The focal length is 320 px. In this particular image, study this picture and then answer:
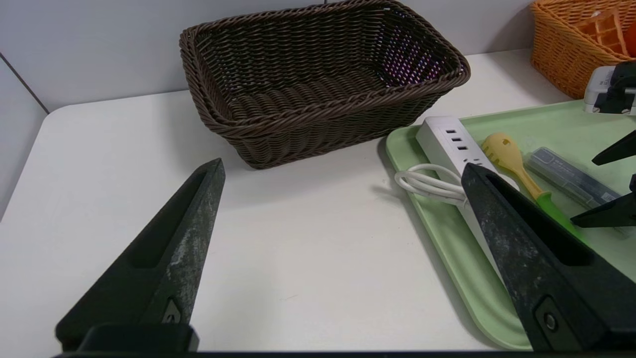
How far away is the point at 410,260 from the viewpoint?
312mm

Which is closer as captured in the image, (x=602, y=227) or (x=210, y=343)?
(x=210, y=343)

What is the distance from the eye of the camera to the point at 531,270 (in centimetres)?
8.2

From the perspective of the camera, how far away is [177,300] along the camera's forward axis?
0.078 meters

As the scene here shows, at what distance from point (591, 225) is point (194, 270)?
0.379 m

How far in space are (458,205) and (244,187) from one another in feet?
0.749

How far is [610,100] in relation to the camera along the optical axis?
27.0 cm

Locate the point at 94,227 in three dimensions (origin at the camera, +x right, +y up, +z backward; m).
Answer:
(-0.232, -0.048, -0.328)

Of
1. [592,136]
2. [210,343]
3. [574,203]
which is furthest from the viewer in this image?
[592,136]

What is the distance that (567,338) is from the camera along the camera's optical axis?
0.070 metres

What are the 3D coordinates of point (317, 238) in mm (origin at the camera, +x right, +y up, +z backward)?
(0, -58, -325)

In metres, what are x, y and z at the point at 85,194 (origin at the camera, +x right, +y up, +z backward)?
(-0.260, -0.015, -0.354)

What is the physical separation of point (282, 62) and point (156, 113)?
7.44 inches

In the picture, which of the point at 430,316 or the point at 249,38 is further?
the point at 249,38

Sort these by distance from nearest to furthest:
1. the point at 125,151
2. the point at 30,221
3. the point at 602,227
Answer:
the point at 602,227
the point at 30,221
the point at 125,151

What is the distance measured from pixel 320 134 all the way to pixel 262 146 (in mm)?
65

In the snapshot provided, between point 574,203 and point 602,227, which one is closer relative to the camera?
point 602,227

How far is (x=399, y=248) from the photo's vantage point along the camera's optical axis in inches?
12.59

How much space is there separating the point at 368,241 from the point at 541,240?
0.246 m

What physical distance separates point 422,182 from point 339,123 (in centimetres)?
10.6

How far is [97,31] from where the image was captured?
15.15 inches

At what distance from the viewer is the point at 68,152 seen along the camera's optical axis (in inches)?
15.41

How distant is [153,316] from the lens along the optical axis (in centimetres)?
6.7
